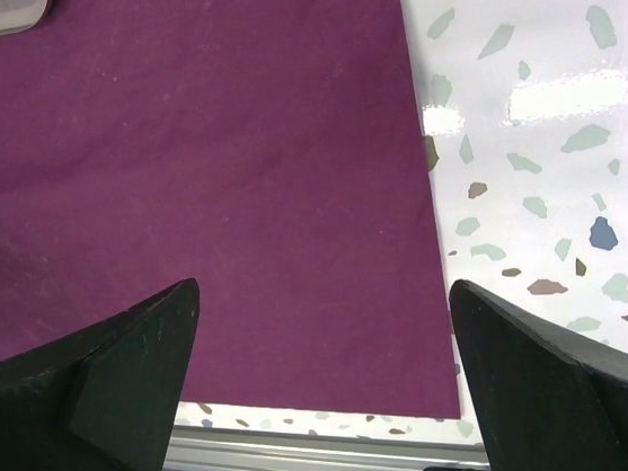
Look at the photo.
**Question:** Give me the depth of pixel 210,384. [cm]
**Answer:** around 39.7 centimeters

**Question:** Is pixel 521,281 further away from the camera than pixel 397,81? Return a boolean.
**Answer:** true

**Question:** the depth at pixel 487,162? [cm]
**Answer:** around 22.4 centimeters

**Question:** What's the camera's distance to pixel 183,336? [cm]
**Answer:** around 13.4 centimeters

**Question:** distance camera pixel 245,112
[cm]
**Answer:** around 24.3 centimeters

